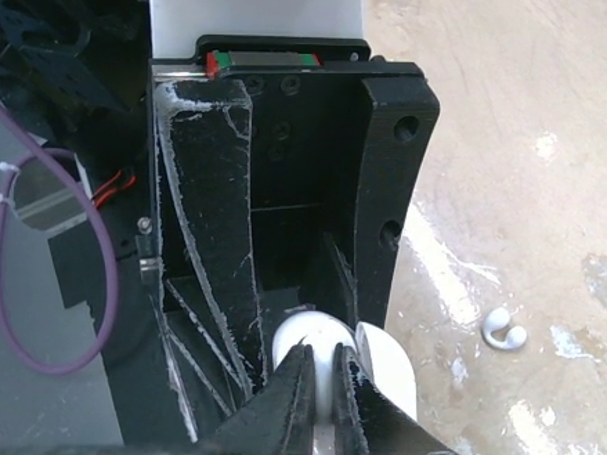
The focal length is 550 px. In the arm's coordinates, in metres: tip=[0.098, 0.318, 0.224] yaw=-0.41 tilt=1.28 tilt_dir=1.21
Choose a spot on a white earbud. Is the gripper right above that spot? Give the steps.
White earbud: at (498, 318)
Going straight down, the gripper lands at: (387, 447)
Offset right in the picture ≈ 0.075 m
Offset up in the picture ≈ 0.078 m
Picture right, in the arm's axes = (cos(yaw), sin(yaw)) = (cos(-0.41), sin(-0.41)) = (0.917, -0.399)
Picture up, in the arm's axes = (-sin(yaw), cos(yaw)) = (0.399, 0.917)
Move = offset right · picture right + offset up · picture up = 0.075 · (0.917, -0.399) + 0.078 · (0.399, 0.917) = (0.100, 0.042) m
Goal = tip + move = (0.098, 0.318) + (0.100, 0.042) = (0.198, 0.360) m
Length of the move = √(0.100² + 0.042²) = 0.108 m
Lined up (within 0.02 m)? 0.108 ≥ 0.02, so no
